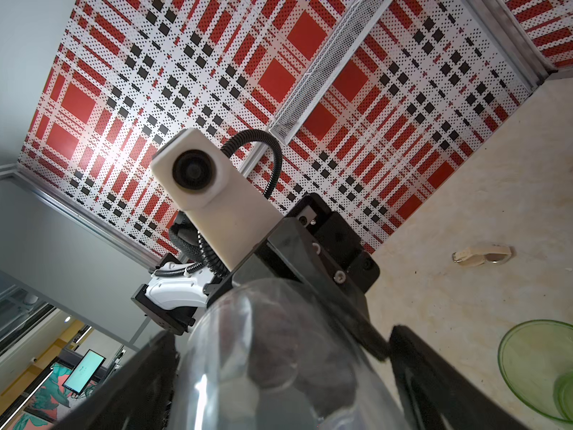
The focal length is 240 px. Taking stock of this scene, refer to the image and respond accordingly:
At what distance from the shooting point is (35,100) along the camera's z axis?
615 mm

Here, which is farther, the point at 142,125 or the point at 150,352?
the point at 142,125

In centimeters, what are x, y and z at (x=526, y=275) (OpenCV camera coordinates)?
(35.9, 8.4, 36.7)

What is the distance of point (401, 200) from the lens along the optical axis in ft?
2.336

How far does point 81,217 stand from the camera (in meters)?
0.699

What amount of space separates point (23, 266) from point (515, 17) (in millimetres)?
1522

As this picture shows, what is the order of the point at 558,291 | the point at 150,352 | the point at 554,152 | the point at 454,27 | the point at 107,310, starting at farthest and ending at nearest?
the point at 107,310, the point at 454,27, the point at 554,152, the point at 558,291, the point at 150,352

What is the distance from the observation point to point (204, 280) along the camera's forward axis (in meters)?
0.339

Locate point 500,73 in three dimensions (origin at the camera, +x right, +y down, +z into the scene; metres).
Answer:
(0.530, -0.330, 0.598)

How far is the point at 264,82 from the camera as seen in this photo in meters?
0.598

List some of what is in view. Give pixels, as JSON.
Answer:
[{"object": "clear glass cup", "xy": [270, 353]}]

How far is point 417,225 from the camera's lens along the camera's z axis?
61.3 cm

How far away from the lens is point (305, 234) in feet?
0.415

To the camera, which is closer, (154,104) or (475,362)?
(475,362)

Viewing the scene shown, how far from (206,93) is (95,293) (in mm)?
752

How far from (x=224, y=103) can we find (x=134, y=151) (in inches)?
11.07

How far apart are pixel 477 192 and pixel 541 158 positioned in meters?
0.108

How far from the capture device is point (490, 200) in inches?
19.12
